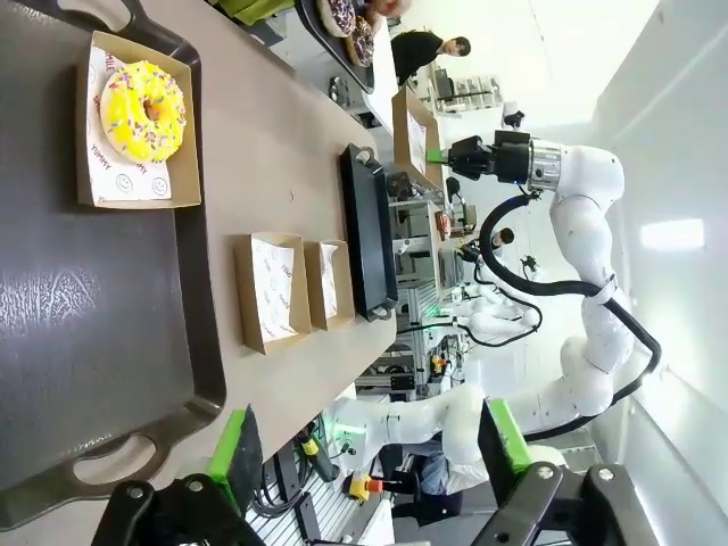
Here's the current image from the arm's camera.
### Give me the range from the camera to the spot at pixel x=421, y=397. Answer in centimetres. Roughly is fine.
266 cm

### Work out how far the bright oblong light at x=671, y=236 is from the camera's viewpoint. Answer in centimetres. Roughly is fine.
251 cm

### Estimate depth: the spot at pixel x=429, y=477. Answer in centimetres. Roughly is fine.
269 cm

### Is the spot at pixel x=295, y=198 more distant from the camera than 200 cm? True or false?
false

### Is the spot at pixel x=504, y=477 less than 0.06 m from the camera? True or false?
false

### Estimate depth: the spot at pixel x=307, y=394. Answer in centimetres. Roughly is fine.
62 cm

